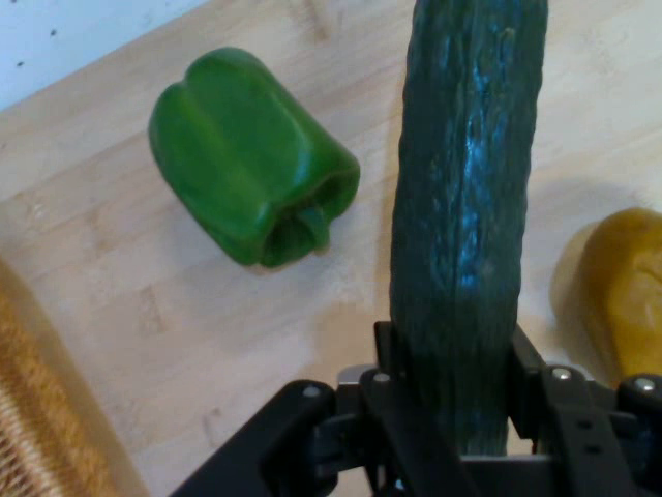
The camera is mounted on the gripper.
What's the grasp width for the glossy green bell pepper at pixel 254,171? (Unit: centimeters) 6.2 cm
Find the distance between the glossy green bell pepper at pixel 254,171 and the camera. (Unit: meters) 0.243 m
